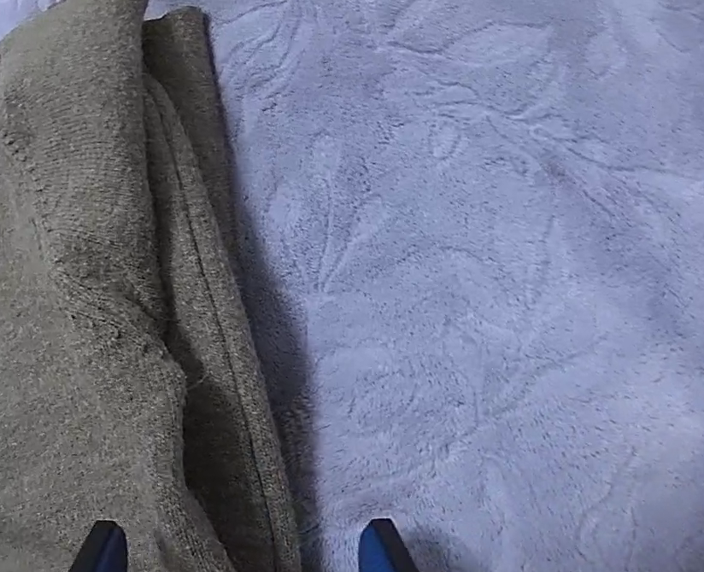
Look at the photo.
Query: How far away does the surface at column 377, row 16 sit from the point where this was shot? I need it in centimeters.
Result: 16.0
Query: Camera-to-surface at column 526, row 309 range? I need it in centimeters.
Result: 13.2
Query: Find the distance between the surface at column 472, row 79 and the camera. I need it in centimeters.
Result: 14.8
Query: For this image, determine the depth of the surface at column 492, row 219. I need it in centimeters.
Result: 13.9
